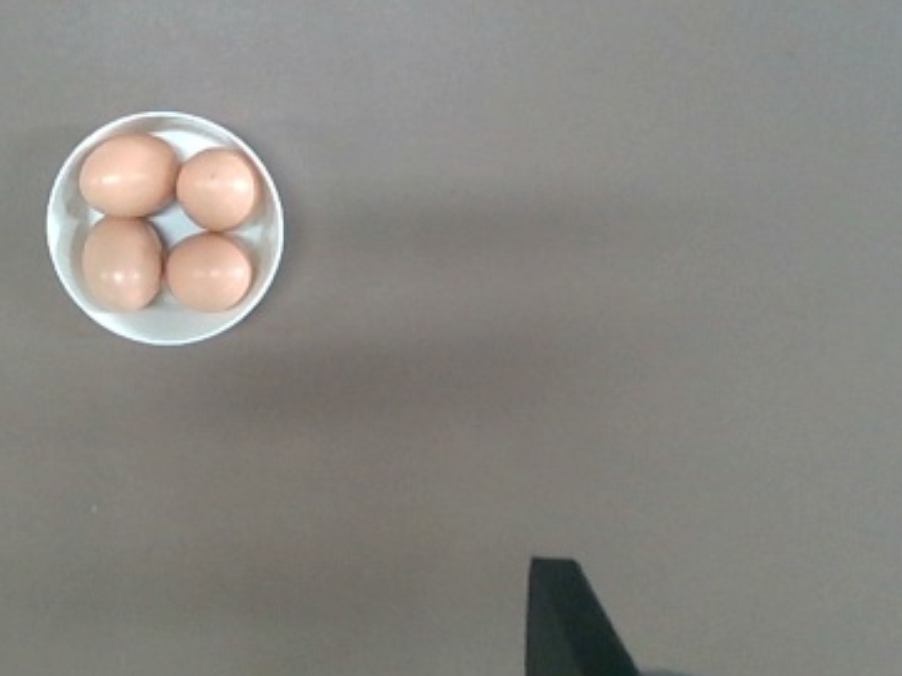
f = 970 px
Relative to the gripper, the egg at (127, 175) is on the left.
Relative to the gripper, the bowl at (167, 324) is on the left.
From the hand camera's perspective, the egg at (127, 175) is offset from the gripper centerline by 2.0 in up.
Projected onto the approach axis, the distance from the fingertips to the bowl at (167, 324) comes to 13.2 in.
